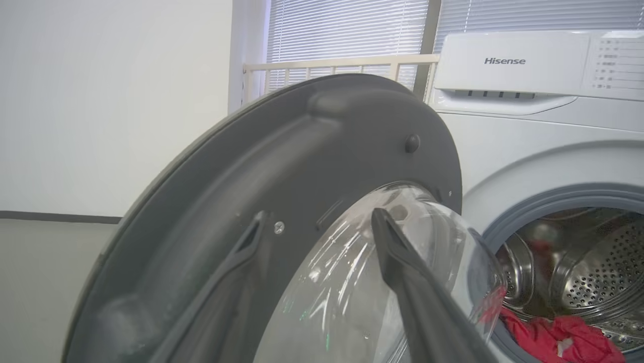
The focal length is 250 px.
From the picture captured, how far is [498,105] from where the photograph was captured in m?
0.368

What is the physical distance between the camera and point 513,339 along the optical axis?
428 mm

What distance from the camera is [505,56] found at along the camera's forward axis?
35.7 cm

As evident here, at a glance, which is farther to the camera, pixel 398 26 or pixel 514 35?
pixel 398 26

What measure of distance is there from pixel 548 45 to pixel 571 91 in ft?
0.246

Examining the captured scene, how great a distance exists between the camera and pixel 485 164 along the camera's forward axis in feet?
1.280

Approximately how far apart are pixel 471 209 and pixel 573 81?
22.8 cm

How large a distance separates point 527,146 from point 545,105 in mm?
61

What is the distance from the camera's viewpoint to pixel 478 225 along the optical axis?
418mm

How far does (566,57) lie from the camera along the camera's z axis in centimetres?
31.8

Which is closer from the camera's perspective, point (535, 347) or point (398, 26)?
point (535, 347)

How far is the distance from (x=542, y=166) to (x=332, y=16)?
141.1 cm

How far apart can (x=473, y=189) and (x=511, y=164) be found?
68mm

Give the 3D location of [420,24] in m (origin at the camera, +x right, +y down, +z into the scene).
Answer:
(0.471, -0.819, 1.146)

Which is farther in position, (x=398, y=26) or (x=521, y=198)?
(x=398, y=26)

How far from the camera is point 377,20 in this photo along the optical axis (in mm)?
1244

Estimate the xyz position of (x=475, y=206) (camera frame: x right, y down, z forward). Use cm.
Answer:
(26.2, 2.1, 41.7)

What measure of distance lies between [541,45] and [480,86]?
0.092 meters

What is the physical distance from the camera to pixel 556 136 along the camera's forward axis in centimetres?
33.7

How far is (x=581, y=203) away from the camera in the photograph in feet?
1.110

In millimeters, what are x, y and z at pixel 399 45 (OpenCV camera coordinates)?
(386, -755, 1209)
